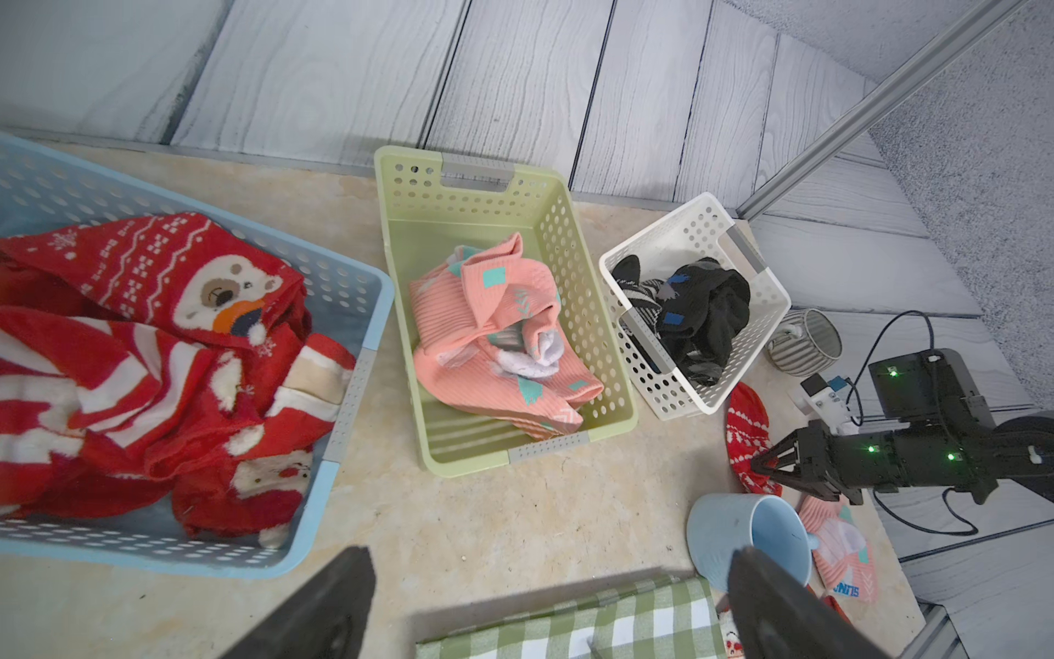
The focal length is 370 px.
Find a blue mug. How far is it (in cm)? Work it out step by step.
Pixel: (719, 524)
Endpoints: (686, 545), (809, 535)
Size in the image = √((809 − 686)² + (545 − 535)²) = 123 px
Real size ≈ 13.2 cm
Depth = focal length × real size ÷ size in the image = 370 × 13.2 ÷ 123 = 39.7 cm
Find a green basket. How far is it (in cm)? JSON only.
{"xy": [569, 228], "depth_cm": 42.6}
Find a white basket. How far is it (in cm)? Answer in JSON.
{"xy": [708, 211], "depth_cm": 57.6}
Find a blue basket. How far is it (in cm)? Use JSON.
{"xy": [365, 296], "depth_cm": 32.7}
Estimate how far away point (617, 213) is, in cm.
58.9
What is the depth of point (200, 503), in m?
0.253
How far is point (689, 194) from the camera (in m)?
0.686
